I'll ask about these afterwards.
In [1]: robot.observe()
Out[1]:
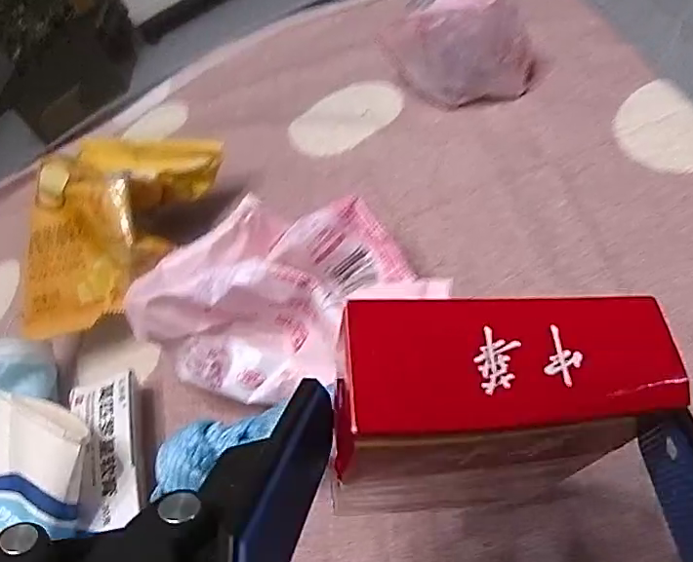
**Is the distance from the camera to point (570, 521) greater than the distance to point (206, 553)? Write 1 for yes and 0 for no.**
1

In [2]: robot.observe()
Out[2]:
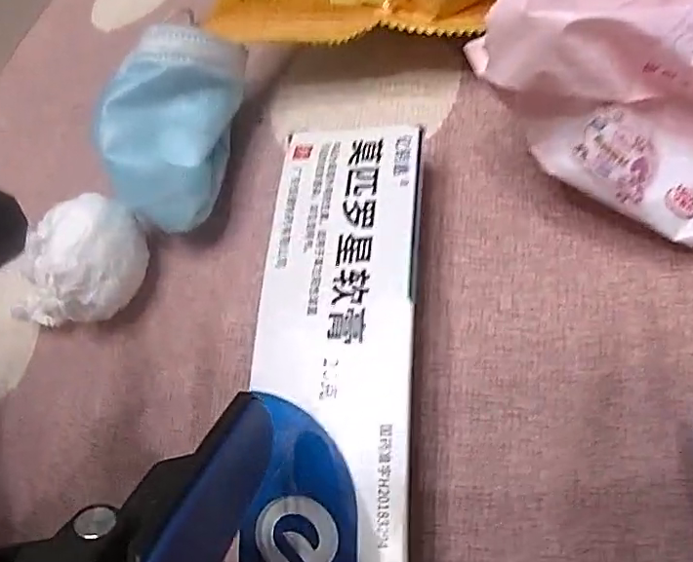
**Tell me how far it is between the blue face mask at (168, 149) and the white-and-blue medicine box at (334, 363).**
Approx. 91 millimetres

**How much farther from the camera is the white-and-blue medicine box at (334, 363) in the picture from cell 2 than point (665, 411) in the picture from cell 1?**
51 millimetres

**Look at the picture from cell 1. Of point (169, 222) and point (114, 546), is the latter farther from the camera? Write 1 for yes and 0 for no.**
0

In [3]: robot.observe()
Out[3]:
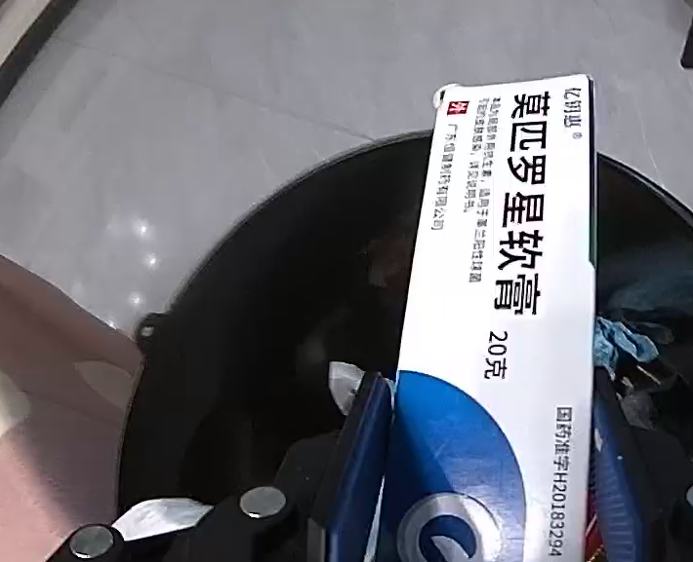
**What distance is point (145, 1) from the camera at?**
Approx. 1378 millimetres

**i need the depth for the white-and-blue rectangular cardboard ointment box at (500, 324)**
Approx. 115 millimetres

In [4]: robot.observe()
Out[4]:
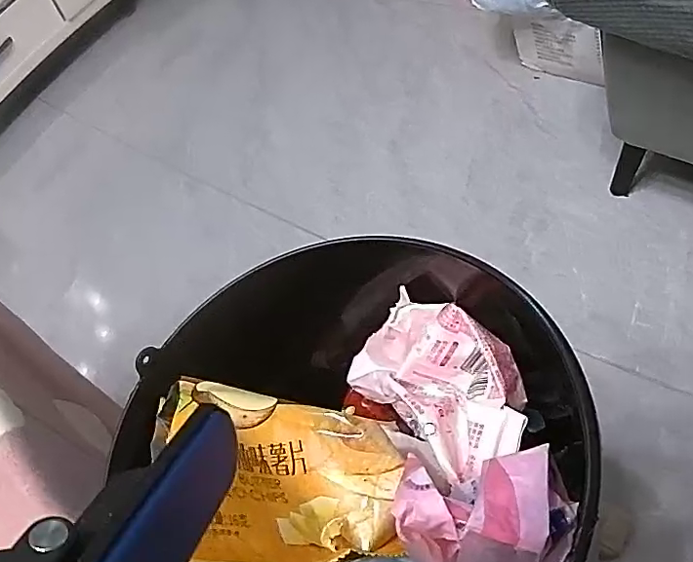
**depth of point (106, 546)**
Approx. 75 millimetres

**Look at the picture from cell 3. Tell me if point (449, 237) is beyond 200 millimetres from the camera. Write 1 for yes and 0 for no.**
0

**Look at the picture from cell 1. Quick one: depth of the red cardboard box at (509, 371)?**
Approx. 91 millimetres

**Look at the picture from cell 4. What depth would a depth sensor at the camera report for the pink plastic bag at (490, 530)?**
Approx. 179 millimetres

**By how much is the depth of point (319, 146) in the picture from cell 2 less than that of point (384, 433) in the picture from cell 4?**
89 millimetres

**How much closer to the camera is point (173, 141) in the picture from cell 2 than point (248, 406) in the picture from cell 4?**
62 millimetres

